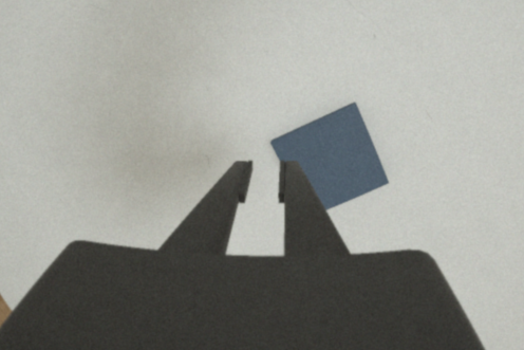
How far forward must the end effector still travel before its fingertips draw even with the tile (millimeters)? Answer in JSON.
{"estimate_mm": 87}

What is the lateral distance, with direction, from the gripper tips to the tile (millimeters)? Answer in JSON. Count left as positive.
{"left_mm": -47}

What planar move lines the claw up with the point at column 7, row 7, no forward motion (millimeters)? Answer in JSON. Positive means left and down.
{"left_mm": 293, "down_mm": -121}

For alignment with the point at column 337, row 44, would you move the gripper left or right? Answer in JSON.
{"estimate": "right"}

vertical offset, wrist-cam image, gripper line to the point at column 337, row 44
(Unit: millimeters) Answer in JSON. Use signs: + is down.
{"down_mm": -54}

